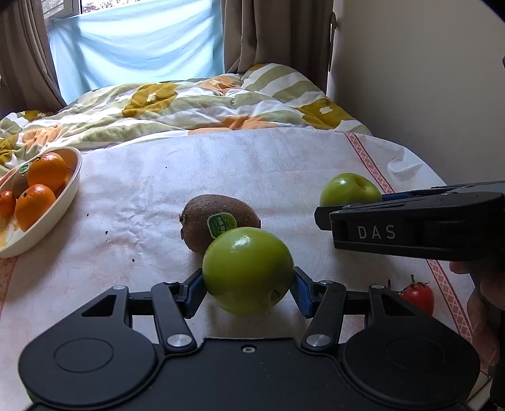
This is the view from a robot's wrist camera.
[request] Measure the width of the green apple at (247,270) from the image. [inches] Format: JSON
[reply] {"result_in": 2.0}
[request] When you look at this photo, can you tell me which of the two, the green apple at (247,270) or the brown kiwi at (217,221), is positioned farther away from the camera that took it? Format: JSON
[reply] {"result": "brown kiwi"}
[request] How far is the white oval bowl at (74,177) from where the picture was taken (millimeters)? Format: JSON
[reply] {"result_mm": 212}
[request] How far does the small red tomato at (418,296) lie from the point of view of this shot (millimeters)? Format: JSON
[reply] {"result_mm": 142}
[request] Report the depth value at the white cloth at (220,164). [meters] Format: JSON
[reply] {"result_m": 0.279}
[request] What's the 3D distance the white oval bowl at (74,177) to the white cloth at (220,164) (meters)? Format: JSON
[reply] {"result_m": 0.180}
